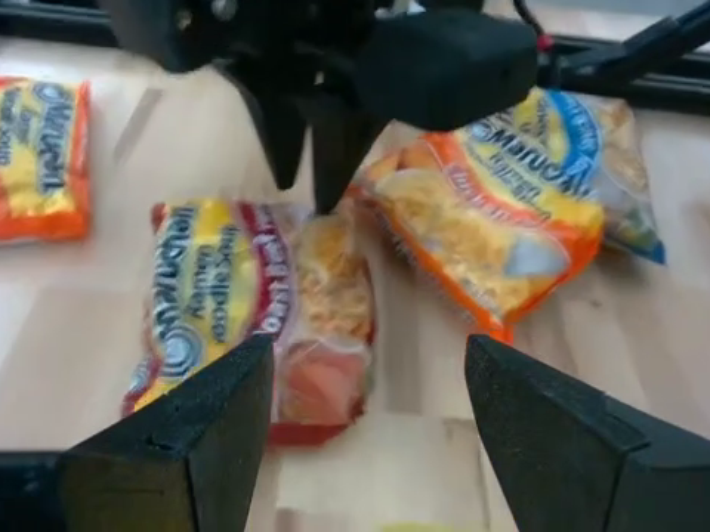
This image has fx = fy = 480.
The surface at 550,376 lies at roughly 8.4 cm from the camera.
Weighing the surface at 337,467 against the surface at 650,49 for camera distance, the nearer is the surface at 337,467.
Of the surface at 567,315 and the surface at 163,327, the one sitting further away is the surface at 567,315.
